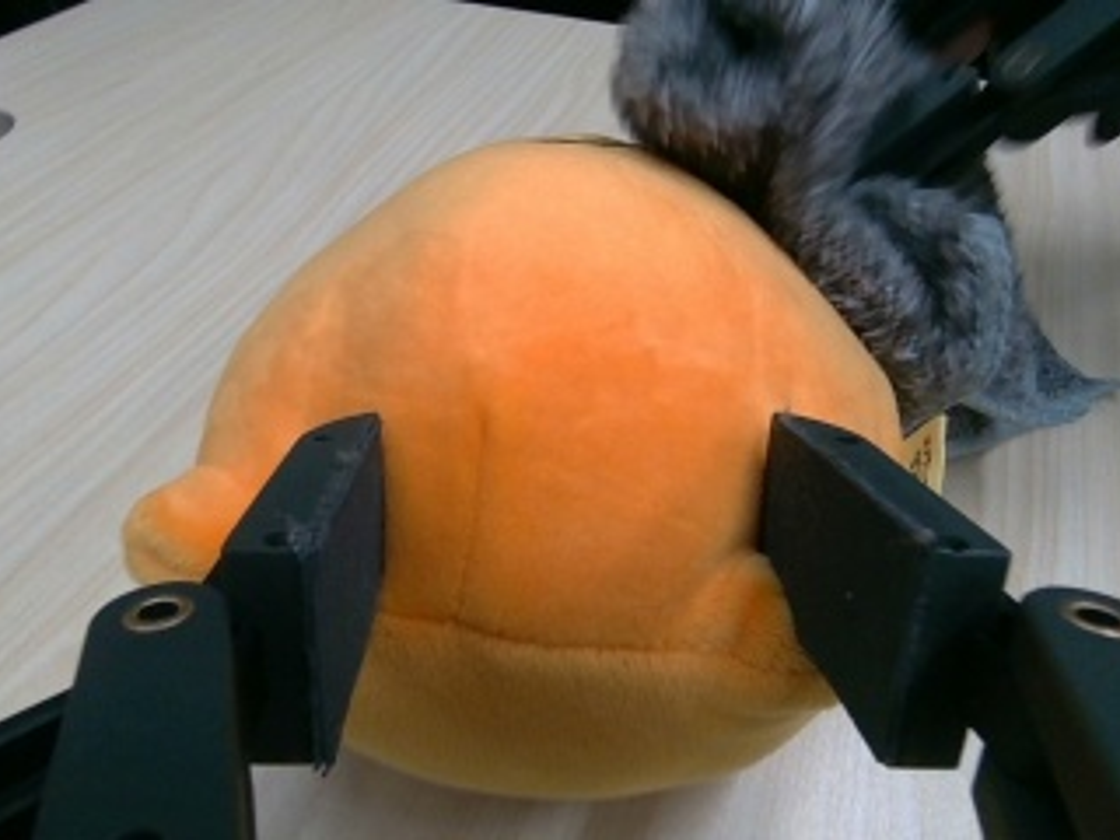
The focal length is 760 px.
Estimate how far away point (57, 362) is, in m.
0.247
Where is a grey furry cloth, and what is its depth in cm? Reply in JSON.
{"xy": [855, 229], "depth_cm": 13.7}
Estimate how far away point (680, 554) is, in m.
0.092
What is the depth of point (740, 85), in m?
0.136
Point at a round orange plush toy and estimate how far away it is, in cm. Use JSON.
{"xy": [554, 351], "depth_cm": 9.2}
